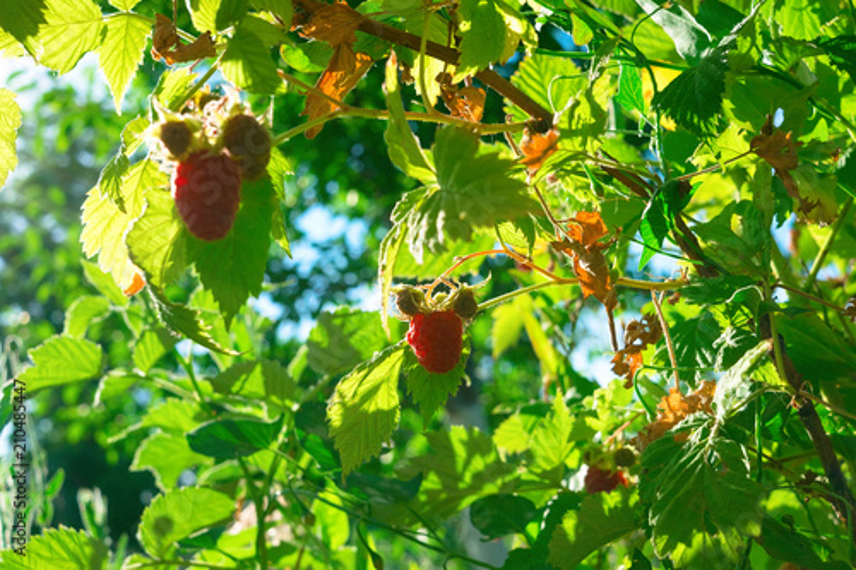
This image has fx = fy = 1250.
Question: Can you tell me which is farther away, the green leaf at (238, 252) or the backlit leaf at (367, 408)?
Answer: The backlit leaf is more distant.

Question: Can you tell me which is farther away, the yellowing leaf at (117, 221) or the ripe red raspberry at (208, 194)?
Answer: The yellowing leaf is more distant.

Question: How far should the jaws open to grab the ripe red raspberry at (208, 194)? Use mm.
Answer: It measures about 18 mm.

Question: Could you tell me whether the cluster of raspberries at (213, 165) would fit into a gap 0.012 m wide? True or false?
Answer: false

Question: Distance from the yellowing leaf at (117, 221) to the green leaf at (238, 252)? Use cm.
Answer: About 6.5 cm apart.

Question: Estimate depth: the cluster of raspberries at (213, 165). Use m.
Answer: Around 0.337 m.

